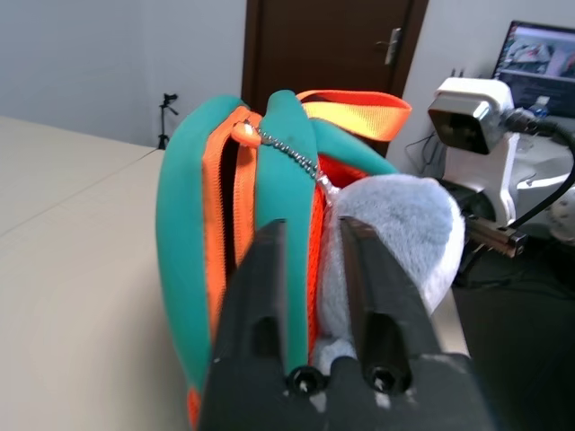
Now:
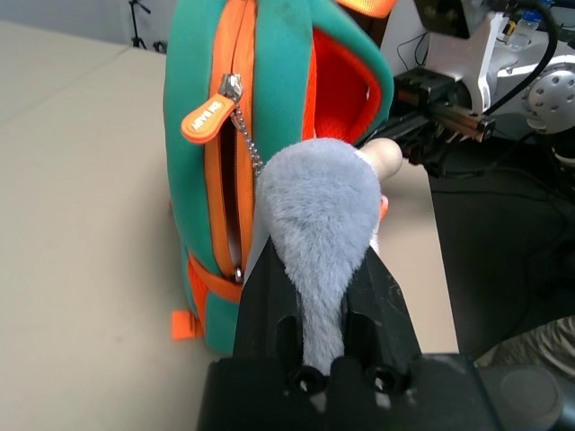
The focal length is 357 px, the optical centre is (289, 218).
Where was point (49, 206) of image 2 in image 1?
[51, 306]
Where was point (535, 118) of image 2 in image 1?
[561, 229]
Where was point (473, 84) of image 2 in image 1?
[494, 196]
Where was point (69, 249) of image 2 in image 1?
[62, 358]
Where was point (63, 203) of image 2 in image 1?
[65, 303]
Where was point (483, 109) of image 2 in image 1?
[508, 221]
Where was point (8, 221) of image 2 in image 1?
[3, 323]
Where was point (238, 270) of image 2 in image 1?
hidden
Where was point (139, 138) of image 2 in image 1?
[153, 235]
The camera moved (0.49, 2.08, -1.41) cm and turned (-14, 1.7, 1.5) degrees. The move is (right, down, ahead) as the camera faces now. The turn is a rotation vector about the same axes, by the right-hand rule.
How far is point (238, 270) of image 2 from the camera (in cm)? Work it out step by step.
In image 1: hidden, so can't triangulate
Depth by eye: about 21.4 cm
